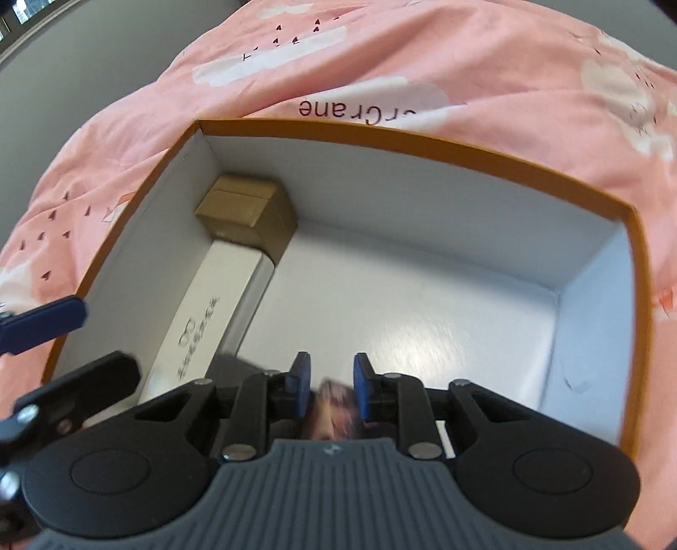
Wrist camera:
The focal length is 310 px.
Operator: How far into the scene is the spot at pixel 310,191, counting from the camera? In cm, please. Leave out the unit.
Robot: 22.6
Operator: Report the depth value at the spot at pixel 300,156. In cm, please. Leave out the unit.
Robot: 19.5
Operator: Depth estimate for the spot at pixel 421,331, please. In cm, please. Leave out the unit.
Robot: 21.8
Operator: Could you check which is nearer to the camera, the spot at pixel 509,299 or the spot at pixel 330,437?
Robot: spot at pixel 330,437
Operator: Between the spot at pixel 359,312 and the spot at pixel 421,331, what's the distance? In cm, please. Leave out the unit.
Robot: 4.7
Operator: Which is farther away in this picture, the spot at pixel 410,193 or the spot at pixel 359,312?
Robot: spot at pixel 359,312
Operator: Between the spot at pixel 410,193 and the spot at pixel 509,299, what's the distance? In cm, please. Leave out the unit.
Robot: 11.2
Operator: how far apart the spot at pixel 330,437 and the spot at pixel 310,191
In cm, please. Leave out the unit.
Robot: 16.9
